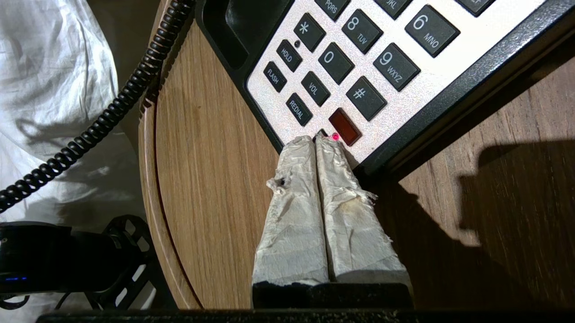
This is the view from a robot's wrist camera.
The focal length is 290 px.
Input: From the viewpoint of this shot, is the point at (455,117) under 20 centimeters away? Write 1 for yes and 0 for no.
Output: 1
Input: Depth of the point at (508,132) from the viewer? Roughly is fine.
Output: Looks like 11 centimeters.
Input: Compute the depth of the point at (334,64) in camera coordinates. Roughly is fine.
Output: Looks like 12 centimeters.
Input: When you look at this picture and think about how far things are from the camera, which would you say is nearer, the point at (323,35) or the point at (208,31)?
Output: That would be the point at (323,35).
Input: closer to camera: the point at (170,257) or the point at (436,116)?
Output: Going with the point at (436,116).
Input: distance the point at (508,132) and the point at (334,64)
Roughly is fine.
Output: Looks like 8 centimeters.
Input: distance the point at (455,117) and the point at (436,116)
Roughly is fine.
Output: Roughly 1 centimeter.
